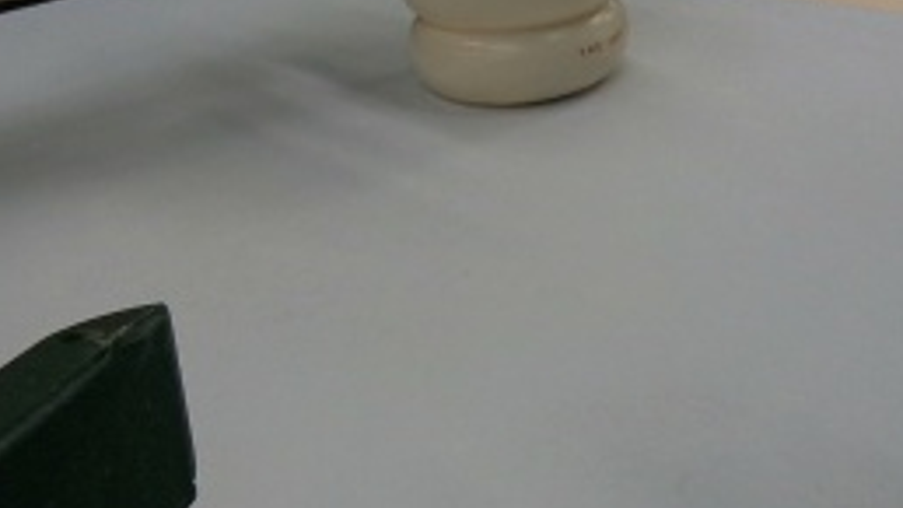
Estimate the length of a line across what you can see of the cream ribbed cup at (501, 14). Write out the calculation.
True span ≈ 9.2 cm
Opposite edges: (414, 14), (624, 14)
Span in the image = 624 - 414 = 210 px
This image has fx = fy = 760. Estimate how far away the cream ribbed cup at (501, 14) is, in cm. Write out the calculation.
Distance from the camera = focal length · true span / span in the image = 760 · 9.2 / 210 = 33.3 cm
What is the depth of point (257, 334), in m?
0.222
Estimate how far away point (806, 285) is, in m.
0.216
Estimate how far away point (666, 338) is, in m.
0.204
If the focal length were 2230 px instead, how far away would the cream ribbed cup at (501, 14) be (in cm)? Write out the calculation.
Distance from the camera = focal length · true span / span in the image = 2230 · 9.2 / 210 = 97.7 cm
